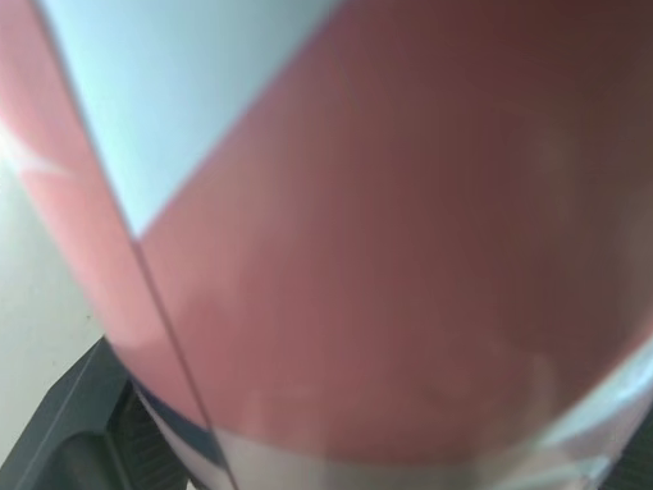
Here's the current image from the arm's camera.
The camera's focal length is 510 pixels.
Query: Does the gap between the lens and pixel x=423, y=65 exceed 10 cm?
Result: no
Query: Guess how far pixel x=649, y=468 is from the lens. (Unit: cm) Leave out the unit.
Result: 6.3
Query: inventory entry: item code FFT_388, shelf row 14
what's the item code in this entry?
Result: the item code is FFT_388.
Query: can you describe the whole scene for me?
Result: a rounded, shiny red object with pale blue-white and silvery areas fills most of the view, very close to the camera and blurry. a thin dark seam runs down its left side. dark gripper-like parts show at the lower corners, with a plain pale surface behind on the left.
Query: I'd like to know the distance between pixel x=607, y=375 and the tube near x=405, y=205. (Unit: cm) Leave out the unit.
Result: 3.3
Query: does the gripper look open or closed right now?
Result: open, around a large object
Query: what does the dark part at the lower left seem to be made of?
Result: it looks like black plastic or rubber.
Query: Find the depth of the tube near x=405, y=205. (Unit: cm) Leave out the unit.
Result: 4.6
